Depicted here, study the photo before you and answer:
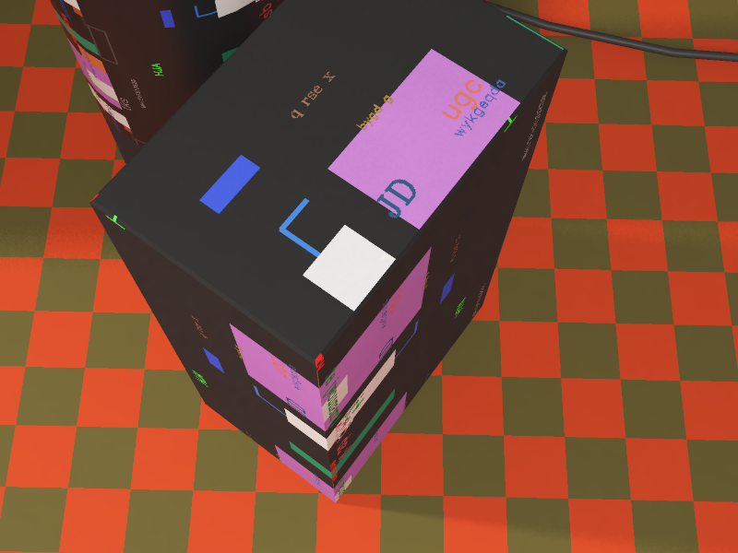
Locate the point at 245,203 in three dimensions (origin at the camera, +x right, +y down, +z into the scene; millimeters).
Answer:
(-26, -15, 200)

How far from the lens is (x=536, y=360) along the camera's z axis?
360 millimetres

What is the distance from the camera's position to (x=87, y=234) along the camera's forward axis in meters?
0.379

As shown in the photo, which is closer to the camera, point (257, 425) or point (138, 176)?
point (138, 176)

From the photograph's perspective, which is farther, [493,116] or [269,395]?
[269,395]

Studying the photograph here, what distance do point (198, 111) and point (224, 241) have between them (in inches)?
1.28

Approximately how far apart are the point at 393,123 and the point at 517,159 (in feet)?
0.164

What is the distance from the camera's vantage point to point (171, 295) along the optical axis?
8.85 inches

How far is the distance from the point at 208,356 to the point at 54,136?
0.592 feet

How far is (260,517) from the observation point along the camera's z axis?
13.24 inches

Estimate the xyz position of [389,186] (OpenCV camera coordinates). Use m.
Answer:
(0.004, -0.019, 0.202)

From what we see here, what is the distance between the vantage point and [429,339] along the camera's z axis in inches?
11.76

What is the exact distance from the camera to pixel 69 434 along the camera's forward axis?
347 mm

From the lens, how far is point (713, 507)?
33.9cm

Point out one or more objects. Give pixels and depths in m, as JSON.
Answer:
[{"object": "box", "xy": [334, 214], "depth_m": 0.199}]

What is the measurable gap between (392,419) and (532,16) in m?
0.195

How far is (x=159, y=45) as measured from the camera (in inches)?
11.18

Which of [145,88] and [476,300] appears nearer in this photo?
[145,88]
